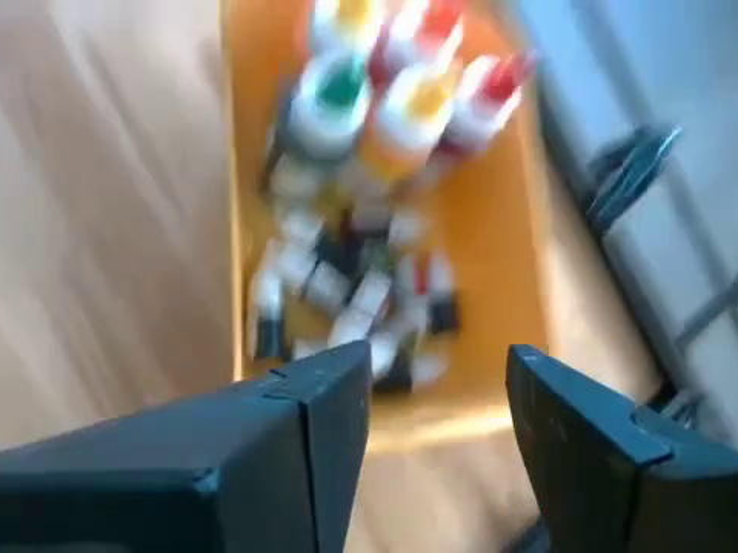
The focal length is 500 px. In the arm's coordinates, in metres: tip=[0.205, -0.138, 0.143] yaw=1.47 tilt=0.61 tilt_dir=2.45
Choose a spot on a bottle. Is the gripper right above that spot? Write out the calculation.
Bottle: at (329, 100)
Spot straight below the gripper: (310, 354)
Offset right in the image: about -0.012 m (measured in the arm's xy plane; from this camera angle, the point appears right of the landing spot)
Offset up in the image: about 0.090 m
Image right, in the arm's axes = (cos(yaw), sin(yaw)) = (cos(1.47), sin(1.47)) = (0.101, 0.995)
Image up, in the arm's axes = (-sin(yaw), cos(yaw)) = (-0.995, 0.101)
Move = offset right * image right + offset up * image up = -0.012 * (0.101, 0.995) + 0.090 * (-0.995, 0.101) = (-0.091, -0.003) m
Goal = tip + move = (0.205, -0.138) + (-0.091, -0.003) = (0.114, -0.141) m
Length of the move = sqrt((-0.091)^2 + (-0.003)^2) = 0.091 m
Lined up (within 0.02 m)? 0.091 >= 0.02, so no
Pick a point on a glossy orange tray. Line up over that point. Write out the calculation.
Glossy orange tray: at (486, 206)
Spot straight below the gripper: (310, 354)
Offset right in the image: about 0.085 m
Offset up in the image: about 0.077 m
Image right, in the arm's axes = (cos(yaw), sin(yaw)) = (cos(1.47), sin(1.47)) = (0.101, 0.995)
Image up, in the arm's axes = (-sin(yaw), cos(yaw)) = (-0.995, 0.101)
Move = offset right * image right + offset up * image up = 0.085 * (0.101, 0.995) + 0.077 * (-0.995, 0.101) = (-0.068, 0.092) m
Goal = tip + move = (0.205, -0.138) + (-0.068, 0.092) = (0.137, -0.046) m
Length of the move = sqrt((-0.068)^2 + 0.092^2) = 0.114 m
Lined up already (within 0.02 m)? 0.114 >= 0.02, so no
